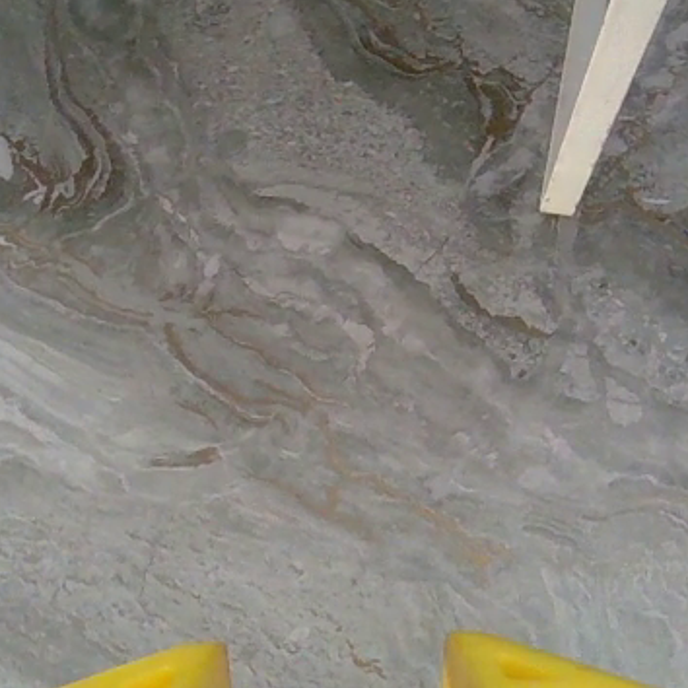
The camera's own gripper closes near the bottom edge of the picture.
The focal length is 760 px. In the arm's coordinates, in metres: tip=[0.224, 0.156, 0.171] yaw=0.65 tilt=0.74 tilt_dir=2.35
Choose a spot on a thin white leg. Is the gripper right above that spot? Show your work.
Thin white leg: at (613, 43)
Spot straight below the gripper: (392, 637)
Offset right in the image ~ 0.063 m
Offset up in the image ~ 0.137 m
Image right, in the arm's axes = (cos(yaw), sin(yaw)) = (cos(0.65), sin(0.65)) = (0.796, 0.605)
Image up, in the arm's axes = (-sin(yaw), cos(yaw)) = (-0.605, 0.796)
Move = offset right * image right + offset up * image up = 0.063 * (0.796, 0.605) + 0.137 * (-0.605, 0.796) = (-0.033, 0.147) m
Goal = tip + move = (0.224, 0.156) + (-0.033, 0.147) = (0.191, 0.303) m
Length of the move = sqrt((-0.033)**2 + 0.147**2) = 0.151 m
Lined up (within 0.02 m)? 0.151 >= 0.02, so no
